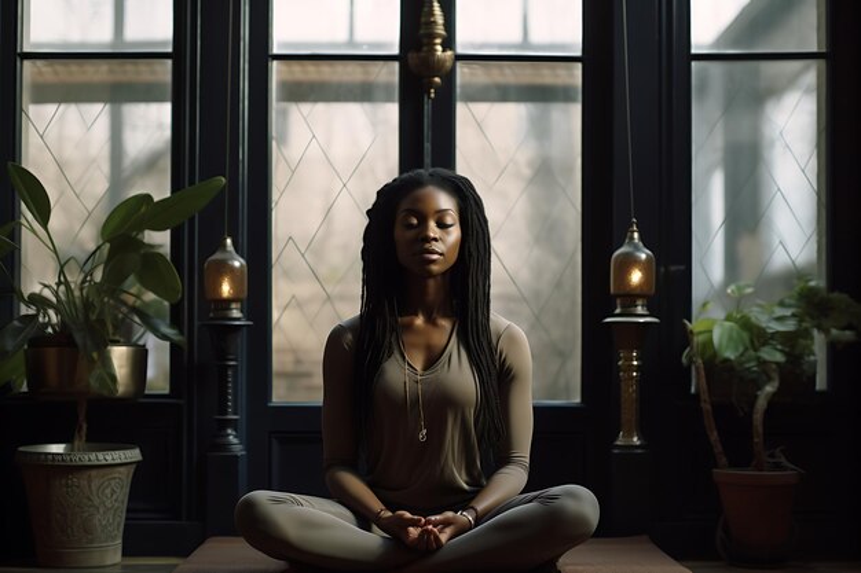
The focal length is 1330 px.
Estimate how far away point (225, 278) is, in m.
4.074
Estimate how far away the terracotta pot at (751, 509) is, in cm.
388.5
